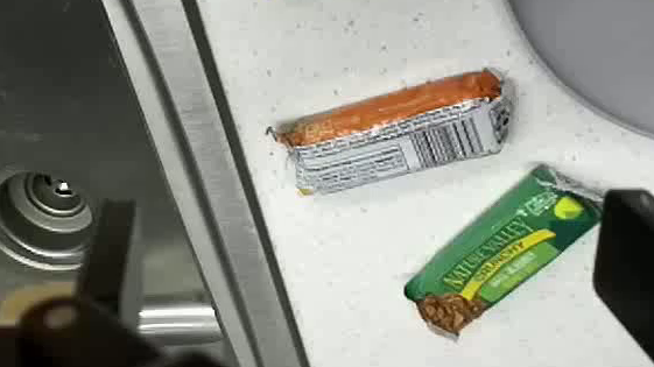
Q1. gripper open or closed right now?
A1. The gripper is open, with its dark fingers spread wide apart.

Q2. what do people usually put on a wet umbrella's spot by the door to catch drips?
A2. A tray or mat

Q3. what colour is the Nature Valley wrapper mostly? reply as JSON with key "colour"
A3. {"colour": "green"}

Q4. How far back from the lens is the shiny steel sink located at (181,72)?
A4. Estimated at 44.2 centimetres.

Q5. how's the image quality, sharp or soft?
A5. It's a bit soft and low-res, though the large lettering is still readable.

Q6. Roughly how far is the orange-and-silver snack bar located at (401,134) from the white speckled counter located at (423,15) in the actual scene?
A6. About 5.9 centimetres, straight-line.

